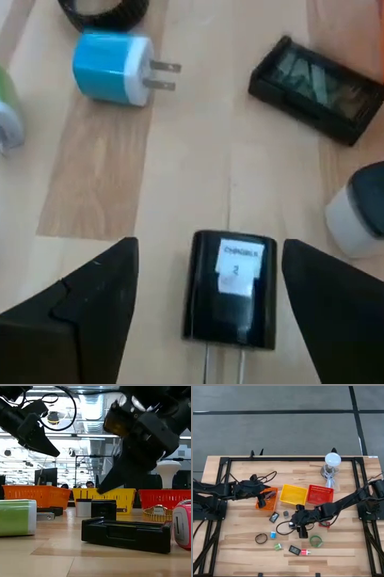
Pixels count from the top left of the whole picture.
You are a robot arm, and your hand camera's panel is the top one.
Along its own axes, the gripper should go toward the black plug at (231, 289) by 1 cm right and 2 cm down.
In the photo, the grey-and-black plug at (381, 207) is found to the right of the gripper.
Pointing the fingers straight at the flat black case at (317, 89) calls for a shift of 6 cm right and 4 cm up.
